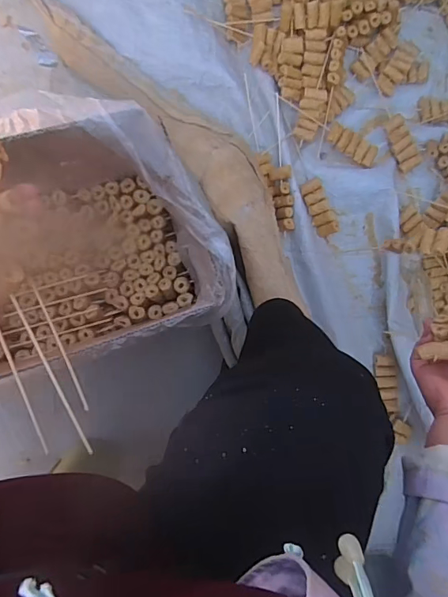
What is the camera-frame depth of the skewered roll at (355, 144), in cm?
76.6
